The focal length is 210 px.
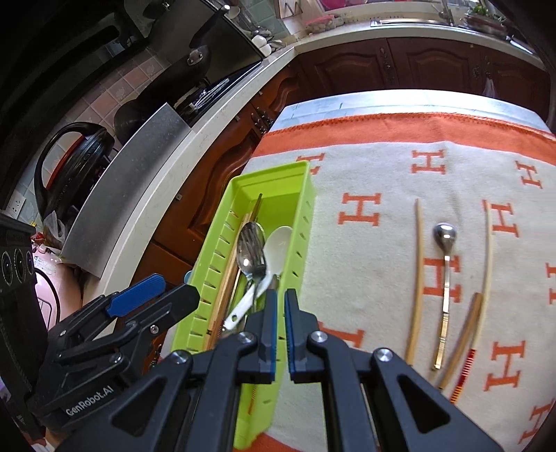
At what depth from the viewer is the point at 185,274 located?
1.240 feet

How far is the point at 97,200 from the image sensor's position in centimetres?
25.0

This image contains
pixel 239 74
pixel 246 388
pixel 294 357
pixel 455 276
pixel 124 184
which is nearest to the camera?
pixel 294 357

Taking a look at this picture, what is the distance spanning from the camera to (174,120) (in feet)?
1.131

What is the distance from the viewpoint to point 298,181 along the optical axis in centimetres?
25.6

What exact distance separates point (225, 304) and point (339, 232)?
0.150m

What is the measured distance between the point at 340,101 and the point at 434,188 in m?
0.301

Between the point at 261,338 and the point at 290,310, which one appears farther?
the point at 290,310

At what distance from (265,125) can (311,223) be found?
0.406 metres

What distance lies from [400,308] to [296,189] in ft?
0.611

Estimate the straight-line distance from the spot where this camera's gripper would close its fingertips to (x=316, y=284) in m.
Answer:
0.081

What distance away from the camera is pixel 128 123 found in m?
0.589

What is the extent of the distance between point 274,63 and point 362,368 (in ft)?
2.315

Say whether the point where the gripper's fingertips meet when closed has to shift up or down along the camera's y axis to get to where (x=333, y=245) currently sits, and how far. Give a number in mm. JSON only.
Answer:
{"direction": "up", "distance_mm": 30}

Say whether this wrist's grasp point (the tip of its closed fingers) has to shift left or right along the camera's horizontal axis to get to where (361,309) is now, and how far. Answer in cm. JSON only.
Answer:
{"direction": "right", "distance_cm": 7.1}

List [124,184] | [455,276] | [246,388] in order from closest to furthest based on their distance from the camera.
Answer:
[455,276] → [246,388] → [124,184]

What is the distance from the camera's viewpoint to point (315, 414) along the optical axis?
135 mm

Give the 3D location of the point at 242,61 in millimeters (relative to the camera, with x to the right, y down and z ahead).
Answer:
(-140, -690, 602)

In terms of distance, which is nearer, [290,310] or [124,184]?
[290,310]

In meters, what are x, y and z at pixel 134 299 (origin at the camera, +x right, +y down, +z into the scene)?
(-0.116, 0.048, 0.138)

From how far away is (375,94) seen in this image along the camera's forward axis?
1.080ft

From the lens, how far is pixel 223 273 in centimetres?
25.5

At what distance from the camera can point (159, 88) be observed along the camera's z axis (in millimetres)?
407

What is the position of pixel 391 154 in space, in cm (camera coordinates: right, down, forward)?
(14.8, -11.0, 23.4)

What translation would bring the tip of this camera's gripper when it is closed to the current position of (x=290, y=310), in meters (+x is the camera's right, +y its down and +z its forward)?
(0.005, -0.003, -0.031)

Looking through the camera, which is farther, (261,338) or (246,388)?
(246,388)

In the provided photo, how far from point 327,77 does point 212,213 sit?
2.279 ft
